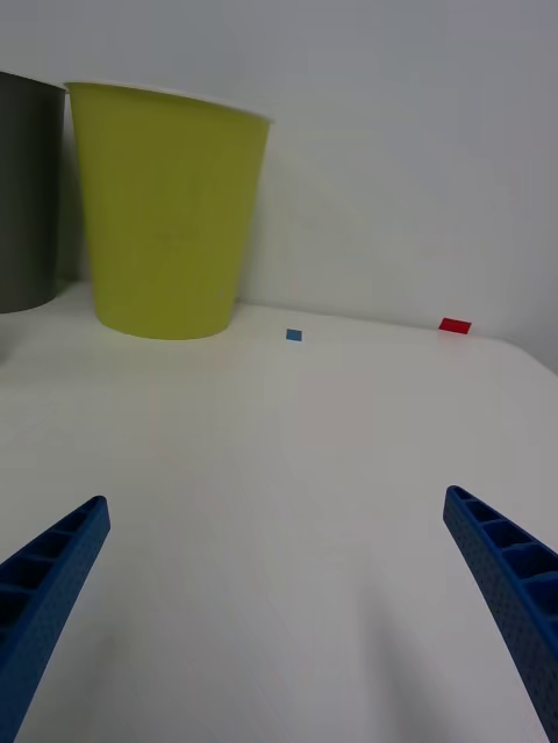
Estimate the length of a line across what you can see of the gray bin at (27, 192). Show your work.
Physical span ~ 22.5 cm
Opposite edges: (32, 80), (32, 307)
Span in pixels = 307 - 80 = 227 px
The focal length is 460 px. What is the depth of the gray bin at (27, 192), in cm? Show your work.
Depth = focal length * physical span / span in pixels = 460 * 22.5 / 227 = 45.6 cm
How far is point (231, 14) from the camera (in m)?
0.499
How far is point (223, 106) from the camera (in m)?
0.396
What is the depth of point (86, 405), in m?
0.350
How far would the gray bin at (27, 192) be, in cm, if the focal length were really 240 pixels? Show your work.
Depth = focal length * physical span / span in pixels = 240 * 22.5 / 227 = 23.8 cm
